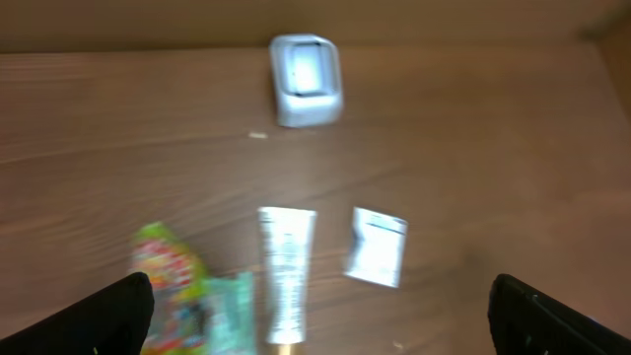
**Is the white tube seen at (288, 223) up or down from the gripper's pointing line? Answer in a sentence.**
For pointing at the white tube seen at (288, 223), the required vertical shift in gripper coordinates is down.

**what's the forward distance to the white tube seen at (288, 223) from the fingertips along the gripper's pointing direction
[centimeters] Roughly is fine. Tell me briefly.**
34 centimetres.

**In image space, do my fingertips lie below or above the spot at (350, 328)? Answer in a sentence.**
The fingertips appear above the spot at (350, 328) in the picture.

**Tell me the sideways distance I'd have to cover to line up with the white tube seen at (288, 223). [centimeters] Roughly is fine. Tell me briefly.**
Roughly 5 centimetres left for the white tube seen at (288, 223).

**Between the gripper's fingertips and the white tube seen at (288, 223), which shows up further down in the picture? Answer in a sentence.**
In the picture, the gripper's fingertips appear further down.

